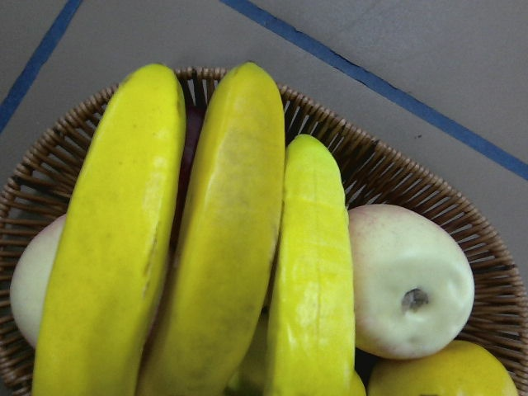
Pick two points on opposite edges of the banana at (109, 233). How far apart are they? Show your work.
True size ~ 3.7 cm
Edges: (66, 222), (167, 248)
Size in pixels = sqrt((167 - 66)**2 + (248 - 222)**2) = 104 px
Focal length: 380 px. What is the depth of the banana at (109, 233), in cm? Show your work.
Depth = focal length * true size / size in pixels = 380 * 3.7 / 104 = 13.5 cm
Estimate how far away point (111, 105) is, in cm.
15.6
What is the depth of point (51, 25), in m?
0.25
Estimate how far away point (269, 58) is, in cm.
25.6
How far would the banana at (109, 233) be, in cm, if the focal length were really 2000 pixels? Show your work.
Depth = focal length * true size / size in pixels = 2000 * 3.7 / 104 = 71.2 cm
